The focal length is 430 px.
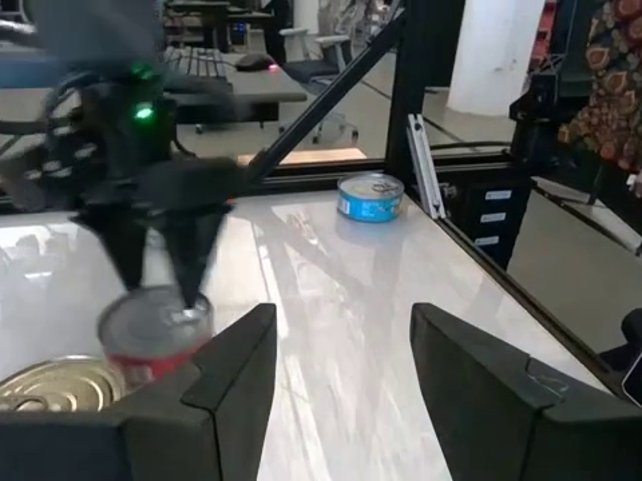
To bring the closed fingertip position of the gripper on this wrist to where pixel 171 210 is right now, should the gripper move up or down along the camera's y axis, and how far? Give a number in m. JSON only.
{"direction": "up", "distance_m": 0.038}

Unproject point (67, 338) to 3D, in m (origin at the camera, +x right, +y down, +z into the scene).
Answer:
(-0.213, 0.083, 0.353)

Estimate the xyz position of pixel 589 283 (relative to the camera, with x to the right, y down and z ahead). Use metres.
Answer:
(1.146, 0.186, 1.880)

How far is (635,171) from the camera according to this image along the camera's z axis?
6.935ft

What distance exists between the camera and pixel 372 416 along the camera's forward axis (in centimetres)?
30.4

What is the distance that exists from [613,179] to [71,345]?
2623mm

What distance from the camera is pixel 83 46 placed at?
209 mm

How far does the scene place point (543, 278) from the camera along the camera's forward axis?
6.241 ft

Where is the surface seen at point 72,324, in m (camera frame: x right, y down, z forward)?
(-0.217, 0.073, 0.368)

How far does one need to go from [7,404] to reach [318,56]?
12.241 ft

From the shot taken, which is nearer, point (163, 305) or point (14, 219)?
point (163, 305)

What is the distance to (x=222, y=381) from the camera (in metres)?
0.07

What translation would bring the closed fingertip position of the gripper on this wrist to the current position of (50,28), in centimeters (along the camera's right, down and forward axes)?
(-13.6, -12.2, 9.3)

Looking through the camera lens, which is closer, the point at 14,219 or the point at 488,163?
the point at 14,219

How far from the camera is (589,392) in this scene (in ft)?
0.21

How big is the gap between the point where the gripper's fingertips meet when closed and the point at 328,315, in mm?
291

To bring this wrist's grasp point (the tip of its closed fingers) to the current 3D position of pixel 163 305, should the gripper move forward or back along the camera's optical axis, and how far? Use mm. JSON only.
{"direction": "forward", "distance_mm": 186}

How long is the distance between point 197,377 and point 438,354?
0.05 metres

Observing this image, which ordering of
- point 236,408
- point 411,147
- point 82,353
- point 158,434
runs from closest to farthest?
1. point 158,434
2. point 236,408
3. point 82,353
4. point 411,147

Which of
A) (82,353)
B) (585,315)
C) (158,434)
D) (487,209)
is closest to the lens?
(158,434)

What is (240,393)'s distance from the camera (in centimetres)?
6.9

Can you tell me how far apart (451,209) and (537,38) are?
11.838ft

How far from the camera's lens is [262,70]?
1.13 m

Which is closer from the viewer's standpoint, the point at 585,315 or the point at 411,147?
the point at 411,147

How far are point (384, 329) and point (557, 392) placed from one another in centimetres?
32.6

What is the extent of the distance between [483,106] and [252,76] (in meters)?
3.35

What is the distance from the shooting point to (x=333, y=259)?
1.576 feet
